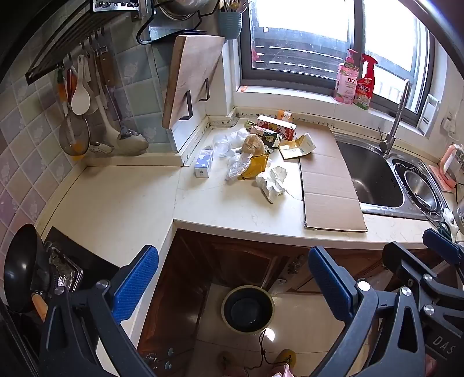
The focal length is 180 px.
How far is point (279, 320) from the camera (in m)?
0.801
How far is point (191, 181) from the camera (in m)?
0.472
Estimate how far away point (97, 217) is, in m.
0.407
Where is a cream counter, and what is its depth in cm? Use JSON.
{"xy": [121, 203], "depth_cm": 43.6}
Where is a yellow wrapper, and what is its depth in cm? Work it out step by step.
Pixel: (255, 166)
Opposite edges: (247, 179), (264, 154)
Size in pixels = sqrt((264 - 247)^2 + (179 - 154)^2) = 30 px
Real size ≈ 7.8 cm
Depth = focal length * real size / size in pixels = 180 * 7.8 / 30 = 46.8 cm
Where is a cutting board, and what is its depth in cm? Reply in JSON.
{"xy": [191, 78], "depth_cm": 35.2}
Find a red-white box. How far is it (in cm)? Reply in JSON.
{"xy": [277, 126], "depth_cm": 56.4}
